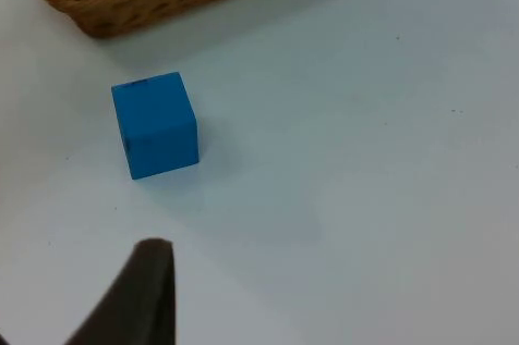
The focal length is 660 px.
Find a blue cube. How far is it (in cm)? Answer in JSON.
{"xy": [154, 110], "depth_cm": 44.9}
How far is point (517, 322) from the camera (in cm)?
39.6
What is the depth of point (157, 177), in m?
0.472
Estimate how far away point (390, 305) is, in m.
0.406
